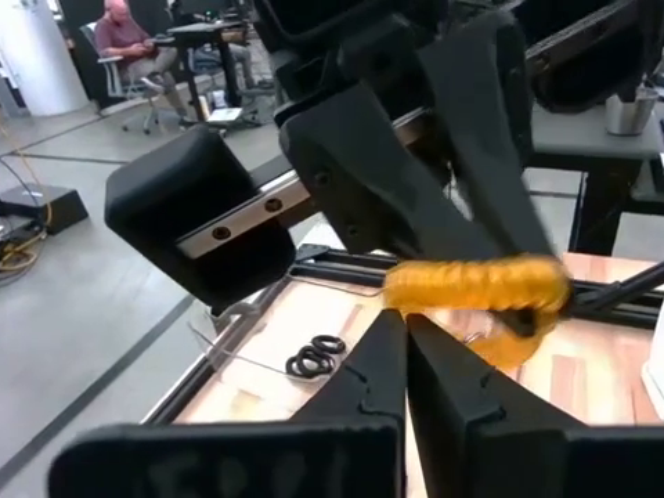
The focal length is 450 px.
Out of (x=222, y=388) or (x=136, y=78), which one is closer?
(x=222, y=388)

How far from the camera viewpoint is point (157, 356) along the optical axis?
6.543 ft

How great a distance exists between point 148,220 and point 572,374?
1.961 ft

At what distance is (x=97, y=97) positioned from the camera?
17.390 feet

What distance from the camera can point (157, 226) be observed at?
0.461ft

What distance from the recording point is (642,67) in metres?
0.148

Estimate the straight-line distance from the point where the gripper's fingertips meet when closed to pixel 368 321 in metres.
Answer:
0.615

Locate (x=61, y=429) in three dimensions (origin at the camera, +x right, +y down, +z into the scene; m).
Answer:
(-1.004, 0.673, 1.733)

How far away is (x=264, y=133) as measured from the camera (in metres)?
4.264

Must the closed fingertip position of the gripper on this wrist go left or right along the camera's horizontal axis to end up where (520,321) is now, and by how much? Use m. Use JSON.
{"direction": "right", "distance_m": 0.023}

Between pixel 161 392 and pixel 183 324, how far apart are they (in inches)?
15.98

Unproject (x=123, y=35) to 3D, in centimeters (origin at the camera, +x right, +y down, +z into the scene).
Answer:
(-186.3, -192.3, 417.5)

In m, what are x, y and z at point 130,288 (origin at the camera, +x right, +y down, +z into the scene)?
(-1.065, 0.210, 2.465)

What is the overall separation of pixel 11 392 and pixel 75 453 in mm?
2382

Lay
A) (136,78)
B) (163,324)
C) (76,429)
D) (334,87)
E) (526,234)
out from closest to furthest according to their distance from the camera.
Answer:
(526,234), (334,87), (76,429), (163,324), (136,78)

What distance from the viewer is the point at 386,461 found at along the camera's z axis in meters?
0.036

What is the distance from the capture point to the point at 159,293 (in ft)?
7.839

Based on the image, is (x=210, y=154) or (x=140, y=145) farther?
(x=140, y=145)

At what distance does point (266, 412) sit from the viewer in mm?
591

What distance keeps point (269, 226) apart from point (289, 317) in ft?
1.982

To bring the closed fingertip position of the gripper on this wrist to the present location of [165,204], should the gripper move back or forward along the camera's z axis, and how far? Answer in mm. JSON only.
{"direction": "forward", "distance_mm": 29}

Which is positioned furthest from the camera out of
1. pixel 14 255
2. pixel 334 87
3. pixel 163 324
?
pixel 14 255

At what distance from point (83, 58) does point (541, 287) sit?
603.4 centimetres

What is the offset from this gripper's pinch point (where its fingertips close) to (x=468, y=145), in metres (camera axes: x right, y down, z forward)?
(0.017, -0.047, 0.007)

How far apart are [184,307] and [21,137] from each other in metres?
4.153

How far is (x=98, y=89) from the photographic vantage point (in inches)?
205.29
